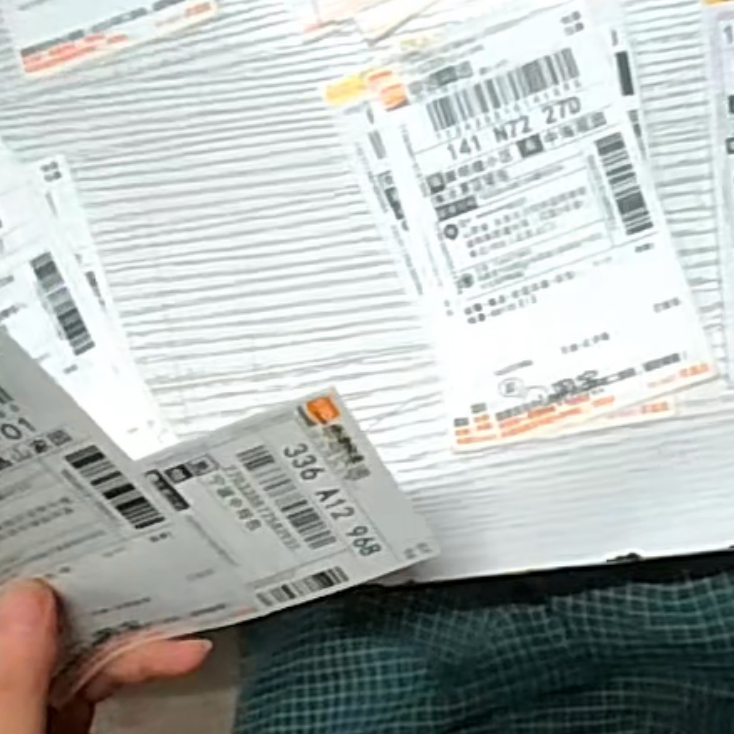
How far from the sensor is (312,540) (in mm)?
261

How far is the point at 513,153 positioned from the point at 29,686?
216 millimetres

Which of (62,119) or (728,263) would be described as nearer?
(728,263)

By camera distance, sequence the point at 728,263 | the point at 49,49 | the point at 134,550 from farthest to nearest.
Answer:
1. the point at 49,49
2. the point at 728,263
3. the point at 134,550

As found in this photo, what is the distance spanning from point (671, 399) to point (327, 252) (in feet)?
0.413

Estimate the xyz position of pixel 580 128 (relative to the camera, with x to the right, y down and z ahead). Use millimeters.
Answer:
(70, -79, 305)

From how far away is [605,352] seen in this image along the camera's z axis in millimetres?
311

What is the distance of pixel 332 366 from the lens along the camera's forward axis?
1.078ft

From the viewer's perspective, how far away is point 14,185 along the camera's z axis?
338 millimetres

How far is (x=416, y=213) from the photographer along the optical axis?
0.316 m

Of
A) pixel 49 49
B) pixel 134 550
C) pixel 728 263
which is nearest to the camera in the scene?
pixel 134 550

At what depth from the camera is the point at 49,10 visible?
33.2cm

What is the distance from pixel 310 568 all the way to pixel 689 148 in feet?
0.586

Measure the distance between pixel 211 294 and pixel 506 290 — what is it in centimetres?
10.3

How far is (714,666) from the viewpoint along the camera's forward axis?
0.373 metres

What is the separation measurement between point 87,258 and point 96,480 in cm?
12.6

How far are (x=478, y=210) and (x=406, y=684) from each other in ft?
0.684

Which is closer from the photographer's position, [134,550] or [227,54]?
[134,550]

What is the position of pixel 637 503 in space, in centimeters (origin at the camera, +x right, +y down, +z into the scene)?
(9.1, 4.6, 31.4)

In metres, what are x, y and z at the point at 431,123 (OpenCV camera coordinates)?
(0.022, -0.082, 0.313)

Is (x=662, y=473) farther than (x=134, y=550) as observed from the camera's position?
Yes

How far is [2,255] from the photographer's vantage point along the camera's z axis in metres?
0.342

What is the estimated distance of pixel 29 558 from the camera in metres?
0.253
